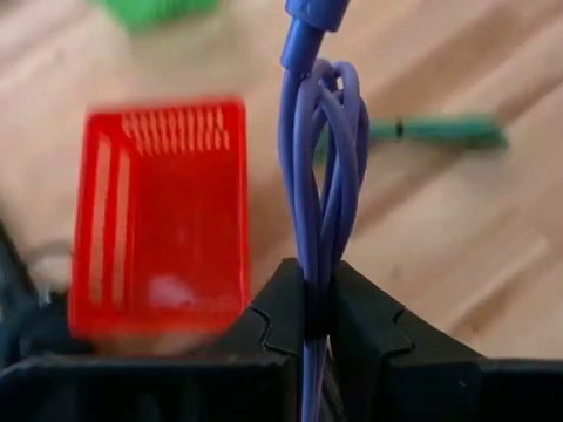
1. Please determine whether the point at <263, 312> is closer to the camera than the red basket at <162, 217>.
yes
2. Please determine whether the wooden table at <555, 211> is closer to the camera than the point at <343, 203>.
no
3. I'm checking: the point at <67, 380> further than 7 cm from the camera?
no
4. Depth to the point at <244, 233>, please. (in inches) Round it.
10
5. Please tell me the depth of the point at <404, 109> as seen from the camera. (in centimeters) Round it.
32
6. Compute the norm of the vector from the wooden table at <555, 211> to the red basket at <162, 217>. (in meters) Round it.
0.31
